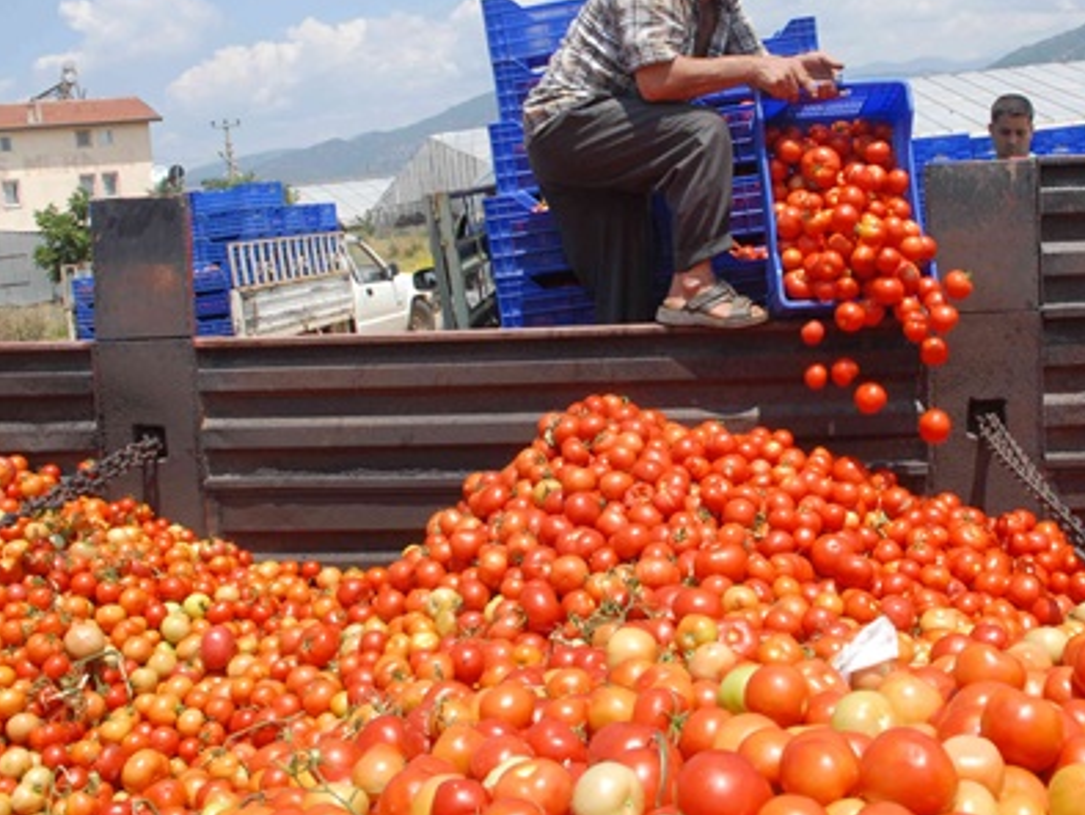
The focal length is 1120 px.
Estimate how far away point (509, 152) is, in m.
5.375
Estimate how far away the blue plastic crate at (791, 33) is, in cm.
565.2
